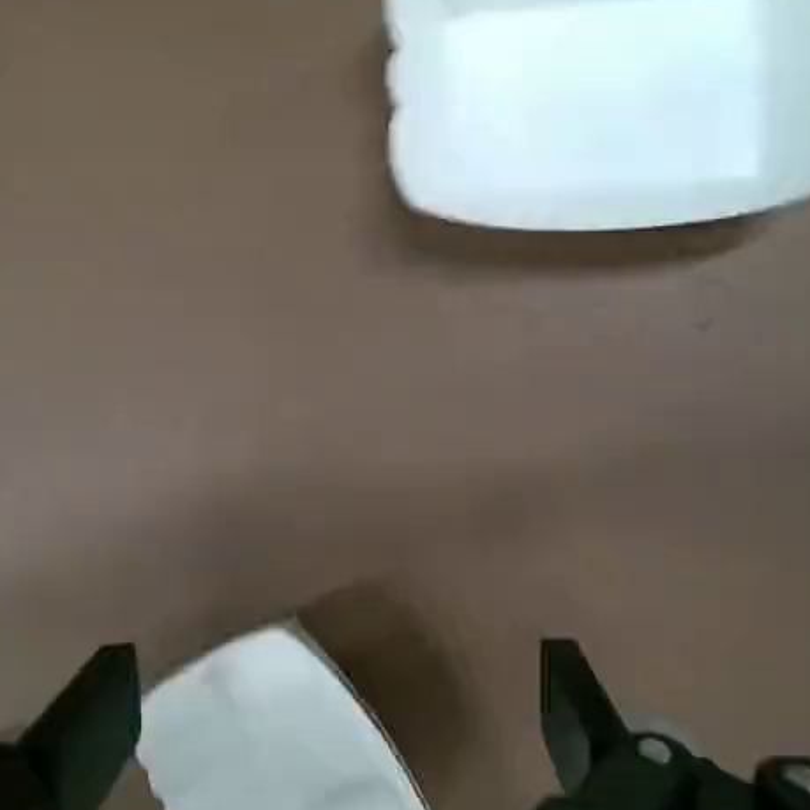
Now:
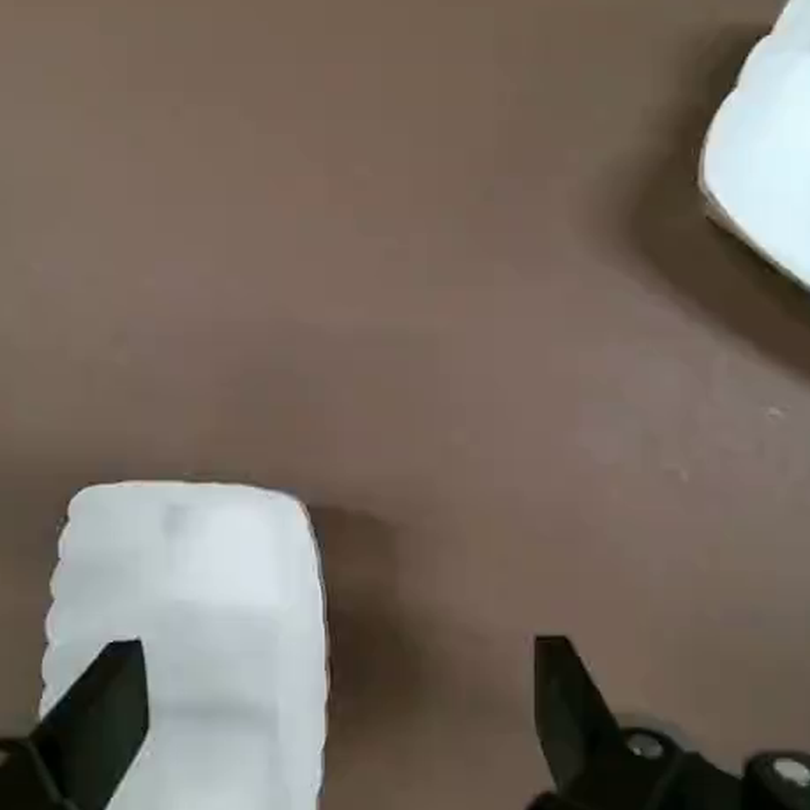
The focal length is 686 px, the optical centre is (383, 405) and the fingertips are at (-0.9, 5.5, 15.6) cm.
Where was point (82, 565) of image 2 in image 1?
[168, 757]
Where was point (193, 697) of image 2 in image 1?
[314, 799]
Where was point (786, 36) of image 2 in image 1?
[416, 22]
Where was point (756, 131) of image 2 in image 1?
[441, 125]
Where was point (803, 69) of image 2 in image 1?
[450, 37]
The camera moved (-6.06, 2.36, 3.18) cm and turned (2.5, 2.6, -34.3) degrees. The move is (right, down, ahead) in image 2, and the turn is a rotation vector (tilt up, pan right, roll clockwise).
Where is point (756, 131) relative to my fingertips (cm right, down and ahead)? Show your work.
In image 1: (441, 125)
Lens distortion: small
Without the rotation = (441, 125) rotated by (-2.5, -2.6, 34.3) degrees = (547, 230)
Disparity in x = 547 - 756 = -209 px
Pixels from centre = 547 - 383 = 164 px
Depth = (focal length * move right - pixels from centre * move ahead) / disparity = (686 * (-6.06) - 164 * 3.18) / (-209) = (-4157.16 - 521.52) / (-209) = -4678.68 / (-209) = 22.4 cm
Right of the camera ~ 12.3 cm
Down from the camera ~ -9.1 cm
Offset = (right, down, depth) - fingertips = (12.3, -9.1, 22.4) - (-0.9, 5.5, 15.6) = (13.2, -14.6, 6.8) cm
Would closing now pinch that exact spot? no
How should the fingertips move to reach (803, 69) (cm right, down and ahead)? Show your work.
In image 1: (450, 37)
Lens distortion: small
Without the rotation = (450, 37) rotated by (-2.5, -2.6, 34.3) degrees = (601, 165)
Disparity in x = 601 - 803 = -202 px
Pixels from centre = 601 - 383 = 218 px
Depth = (focal length * move right - pixels from centre * move ahead) / disparity = (686 * (-6.06) - 218 * 3.18) / (-202) = (-4157.16 - 693.24) / (-202) = -4850.4 / (-202) = 24.0 cm
Right of the camera ~ 14.9 cm
Down from the camera ~ -11.9 cm
Offset = (right, down, depth) - fingertips = (14.9, -11.9, 24.0) - (-0.9, 5.5, 15.6) = (15.8, -17.4, 8.4) cm
Would closing now pinch that exact spot? no
